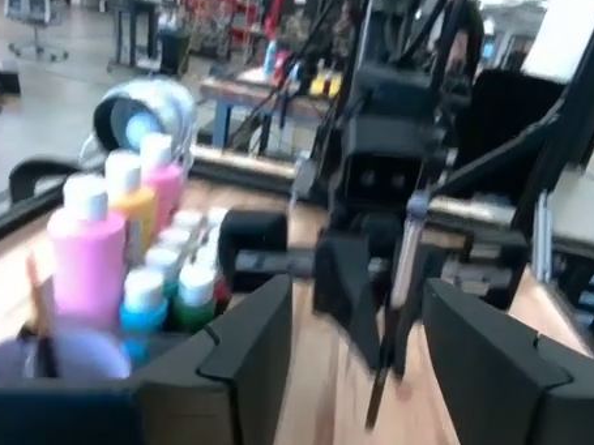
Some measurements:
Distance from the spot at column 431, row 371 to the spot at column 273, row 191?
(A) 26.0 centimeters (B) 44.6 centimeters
(B) 44.6 centimeters
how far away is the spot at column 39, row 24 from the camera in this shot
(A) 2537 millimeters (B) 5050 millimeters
(B) 5050 millimeters
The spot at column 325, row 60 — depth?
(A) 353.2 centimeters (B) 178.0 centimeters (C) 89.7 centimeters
(B) 178.0 centimeters
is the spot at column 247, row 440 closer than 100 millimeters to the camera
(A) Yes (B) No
(A) Yes
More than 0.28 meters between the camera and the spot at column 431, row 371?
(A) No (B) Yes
(B) Yes
